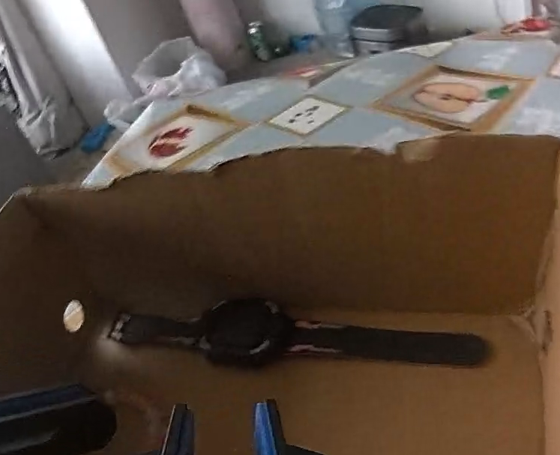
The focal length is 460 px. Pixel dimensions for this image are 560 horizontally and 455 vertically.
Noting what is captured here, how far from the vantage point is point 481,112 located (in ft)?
1.208

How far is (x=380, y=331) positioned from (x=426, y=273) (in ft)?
0.125

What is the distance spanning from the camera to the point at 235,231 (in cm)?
22.8

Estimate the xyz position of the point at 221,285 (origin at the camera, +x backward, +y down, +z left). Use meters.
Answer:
(-0.253, 0.032, 0.032)

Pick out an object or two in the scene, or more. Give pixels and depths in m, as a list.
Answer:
- open cardboard box (288, 234): 0.221 m
- black watch (247, 332): 0.237 m

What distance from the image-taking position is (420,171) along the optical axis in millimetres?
183

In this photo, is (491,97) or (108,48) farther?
(108,48)

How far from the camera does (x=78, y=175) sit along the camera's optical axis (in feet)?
4.810

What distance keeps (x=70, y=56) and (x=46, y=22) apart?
16.7 centimetres

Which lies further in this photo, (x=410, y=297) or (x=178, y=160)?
(x=178, y=160)

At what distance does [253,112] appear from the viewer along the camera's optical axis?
0.450m

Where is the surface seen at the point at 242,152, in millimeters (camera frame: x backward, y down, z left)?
(-397, -65, 31)

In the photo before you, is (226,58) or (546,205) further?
(226,58)

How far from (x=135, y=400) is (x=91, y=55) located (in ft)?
5.094

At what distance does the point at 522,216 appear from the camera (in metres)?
0.181

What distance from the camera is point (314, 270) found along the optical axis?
23.2cm

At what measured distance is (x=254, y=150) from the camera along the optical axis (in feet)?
1.300

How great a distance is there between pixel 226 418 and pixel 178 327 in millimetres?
69
